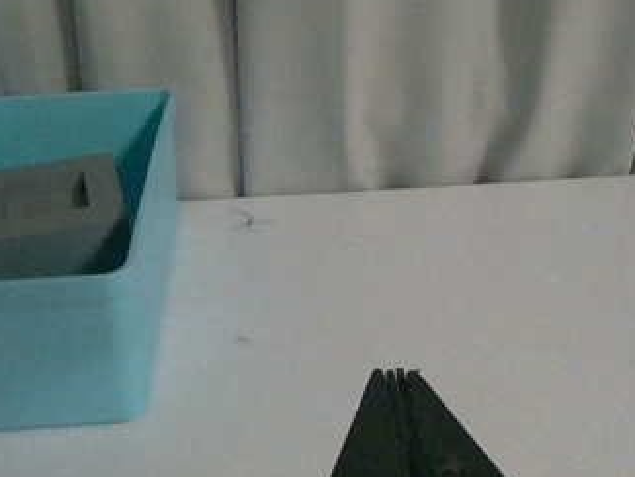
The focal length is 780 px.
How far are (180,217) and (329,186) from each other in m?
0.121

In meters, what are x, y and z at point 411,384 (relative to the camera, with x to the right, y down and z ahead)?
(0.012, 0.018, 0.097)

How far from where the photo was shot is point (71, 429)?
42.1 cm

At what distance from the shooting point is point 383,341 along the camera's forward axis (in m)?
0.480

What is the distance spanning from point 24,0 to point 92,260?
0.196 meters

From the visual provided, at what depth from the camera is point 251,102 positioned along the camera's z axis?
57.7 cm

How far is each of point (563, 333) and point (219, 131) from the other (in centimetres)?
29.0

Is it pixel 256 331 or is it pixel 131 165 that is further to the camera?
pixel 131 165

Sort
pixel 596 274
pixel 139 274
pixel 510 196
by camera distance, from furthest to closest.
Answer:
pixel 510 196
pixel 596 274
pixel 139 274

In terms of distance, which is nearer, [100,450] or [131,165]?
[100,450]

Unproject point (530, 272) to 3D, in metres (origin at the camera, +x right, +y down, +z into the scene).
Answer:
(0.145, 0.023, 0.535)

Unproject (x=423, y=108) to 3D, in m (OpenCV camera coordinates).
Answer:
(0.081, -0.100, 0.597)

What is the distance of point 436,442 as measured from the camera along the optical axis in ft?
0.274

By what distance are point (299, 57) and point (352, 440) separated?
0.494 m

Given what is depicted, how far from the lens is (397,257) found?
1.812 ft

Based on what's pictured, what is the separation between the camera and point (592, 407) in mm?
431

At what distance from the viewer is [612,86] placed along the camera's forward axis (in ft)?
1.939

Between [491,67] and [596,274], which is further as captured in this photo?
[491,67]

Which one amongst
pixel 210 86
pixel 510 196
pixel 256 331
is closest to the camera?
pixel 256 331

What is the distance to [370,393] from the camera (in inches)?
3.70

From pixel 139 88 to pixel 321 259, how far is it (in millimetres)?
177

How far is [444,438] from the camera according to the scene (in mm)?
84

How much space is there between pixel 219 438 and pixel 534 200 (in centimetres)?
32.8
